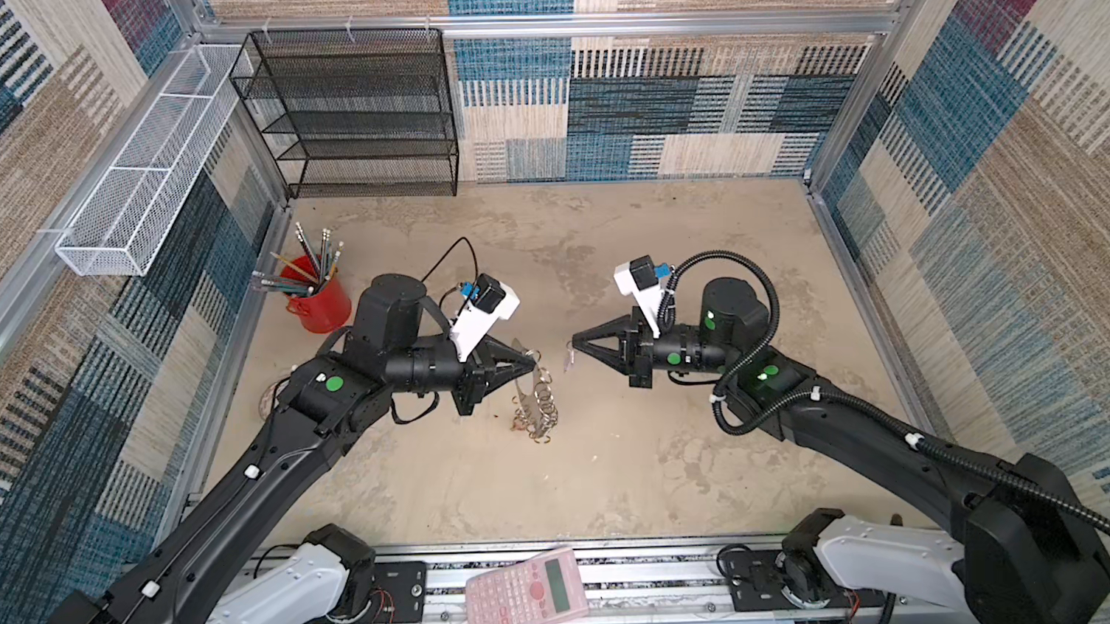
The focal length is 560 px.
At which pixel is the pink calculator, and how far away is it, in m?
(546, 590), 0.739 m
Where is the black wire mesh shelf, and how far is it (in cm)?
(370, 112), 111.5 cm
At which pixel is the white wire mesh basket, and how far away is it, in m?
(114, 229), 0.713 m
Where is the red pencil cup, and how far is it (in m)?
(320, 305), 0.938 m
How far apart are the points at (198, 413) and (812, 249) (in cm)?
118.3
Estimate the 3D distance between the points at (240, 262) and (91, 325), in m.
0.385
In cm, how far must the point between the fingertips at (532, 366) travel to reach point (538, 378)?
1.7
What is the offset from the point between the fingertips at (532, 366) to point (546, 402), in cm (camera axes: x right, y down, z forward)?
1.6, 4.3, -0.2
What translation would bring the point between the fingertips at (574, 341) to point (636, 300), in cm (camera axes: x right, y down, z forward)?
7.0, -5.8, -5.6
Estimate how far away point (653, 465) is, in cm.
85.6
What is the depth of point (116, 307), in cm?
77.1
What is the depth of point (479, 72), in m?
1.061
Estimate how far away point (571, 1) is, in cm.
94.7
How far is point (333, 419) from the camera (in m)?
0.496
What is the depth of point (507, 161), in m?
1.227
